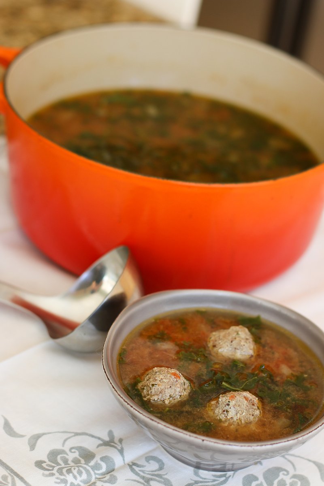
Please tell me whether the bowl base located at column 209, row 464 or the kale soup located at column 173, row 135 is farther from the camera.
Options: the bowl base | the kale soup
the kale soup
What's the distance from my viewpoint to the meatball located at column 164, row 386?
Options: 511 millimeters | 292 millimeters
511 millimeters
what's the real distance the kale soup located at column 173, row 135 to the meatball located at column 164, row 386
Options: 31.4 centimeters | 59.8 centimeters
31.4 centimeters
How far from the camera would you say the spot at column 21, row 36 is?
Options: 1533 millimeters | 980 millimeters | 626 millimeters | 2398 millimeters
980 millimeters
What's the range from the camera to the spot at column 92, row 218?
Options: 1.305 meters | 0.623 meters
0.623 meters
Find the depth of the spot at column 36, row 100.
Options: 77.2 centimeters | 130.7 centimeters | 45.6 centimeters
77.2 centimeters
